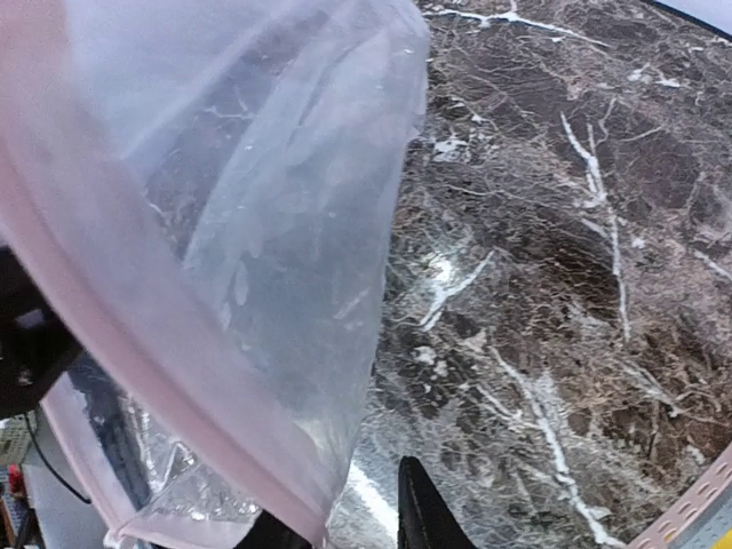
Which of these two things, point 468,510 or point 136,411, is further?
point 136,411

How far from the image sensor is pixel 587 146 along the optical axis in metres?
0.236

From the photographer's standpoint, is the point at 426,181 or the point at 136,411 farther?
the point at 136,411

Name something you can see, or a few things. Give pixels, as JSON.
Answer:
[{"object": "zipper", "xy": [138, 355]}]

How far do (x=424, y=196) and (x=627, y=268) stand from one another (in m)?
0.156

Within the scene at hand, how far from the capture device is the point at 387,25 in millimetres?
226

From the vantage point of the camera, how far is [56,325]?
0.105 metres

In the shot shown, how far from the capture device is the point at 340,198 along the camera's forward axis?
20.4 cm

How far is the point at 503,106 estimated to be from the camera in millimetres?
277

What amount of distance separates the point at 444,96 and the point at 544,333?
0.212 meters

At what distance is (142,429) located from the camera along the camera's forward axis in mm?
388

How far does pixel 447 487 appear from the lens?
223 mm

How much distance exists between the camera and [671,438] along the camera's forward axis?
16.3 cm

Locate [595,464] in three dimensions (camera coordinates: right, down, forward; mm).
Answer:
(142, 112, 183)

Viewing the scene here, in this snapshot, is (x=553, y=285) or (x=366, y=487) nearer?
(x=553, y=285)

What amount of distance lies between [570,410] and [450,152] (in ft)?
0.673

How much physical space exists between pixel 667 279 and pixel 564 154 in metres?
0.112

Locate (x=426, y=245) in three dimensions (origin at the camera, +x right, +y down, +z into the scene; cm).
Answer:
(5.1, -2.2, 28.0)
